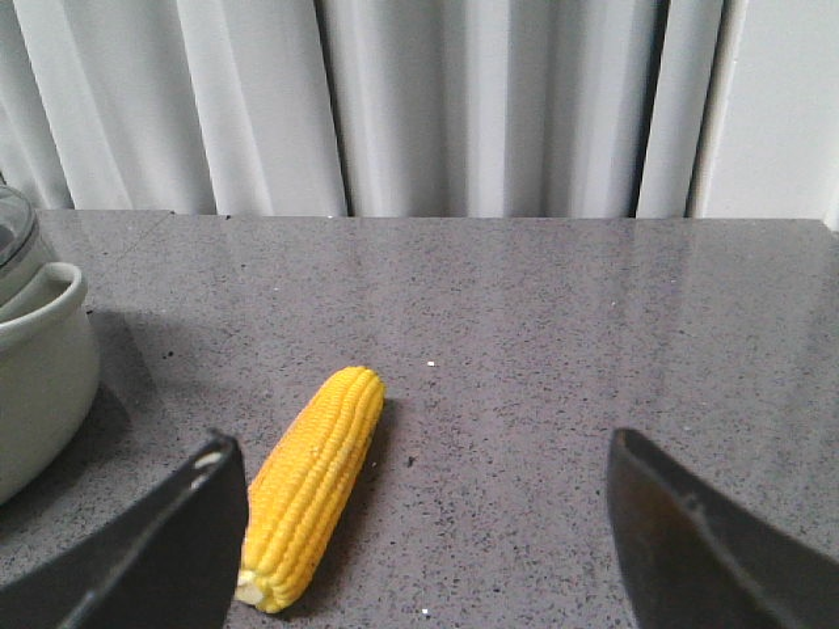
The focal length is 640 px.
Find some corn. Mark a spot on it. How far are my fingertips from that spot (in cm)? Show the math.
Where the fingertips would meet: pixel (428, 475), depth ≈ 11.7 cm
Corn: pixel (312, 484), depth ≈ 32.8 cm
Ahead = object depth − fingertip depth = 32.8 − 11.7 = 21.1 cm
Right of the fingertips ≈ -5.8 cm
Down from the fingertips ≈ 6.2 cm
Total distance = √(ahead² + right² + down²) = √(21.1² + (-5.8)² + 6.2²) = 22.7 cm
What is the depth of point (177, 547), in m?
0.084
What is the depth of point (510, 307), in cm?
53.5
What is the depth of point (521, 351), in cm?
48.4
